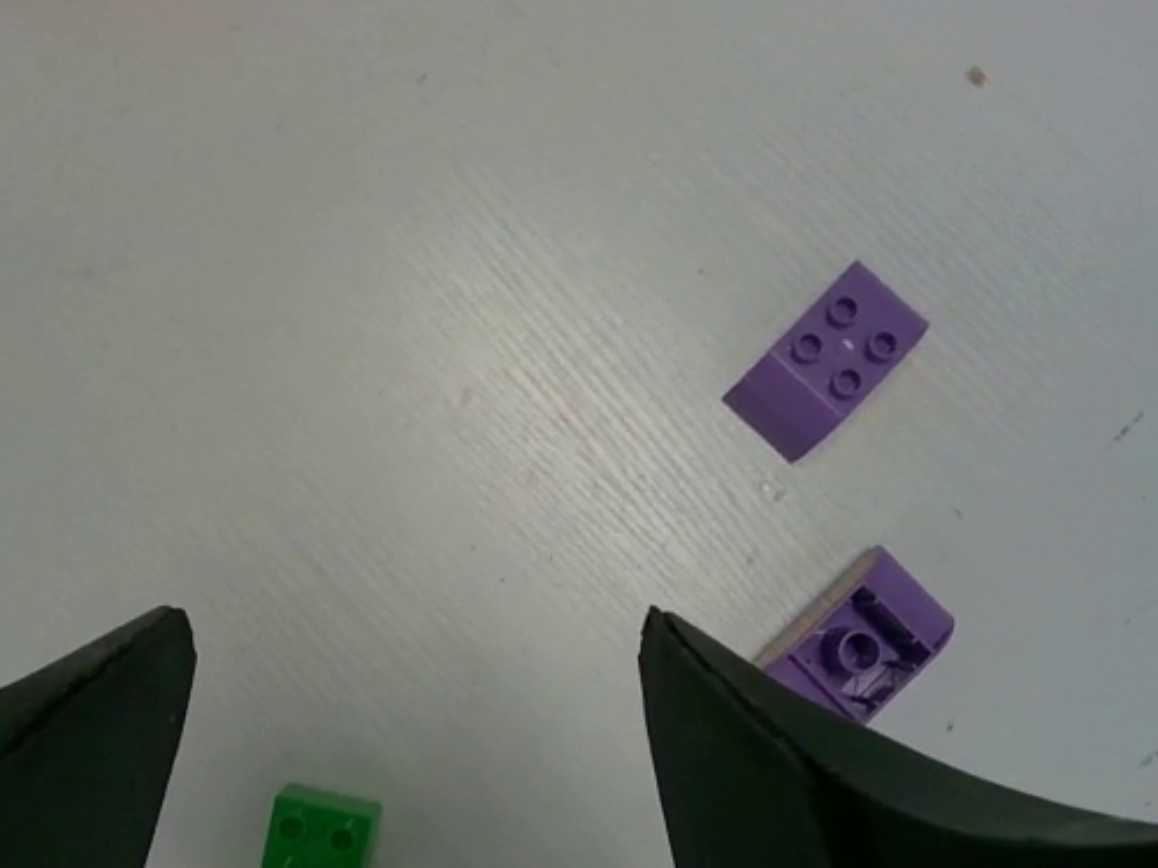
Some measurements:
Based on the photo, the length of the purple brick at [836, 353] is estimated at 59 mm.
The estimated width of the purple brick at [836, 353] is 30 mm.
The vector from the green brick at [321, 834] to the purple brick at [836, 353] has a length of 219 mm.
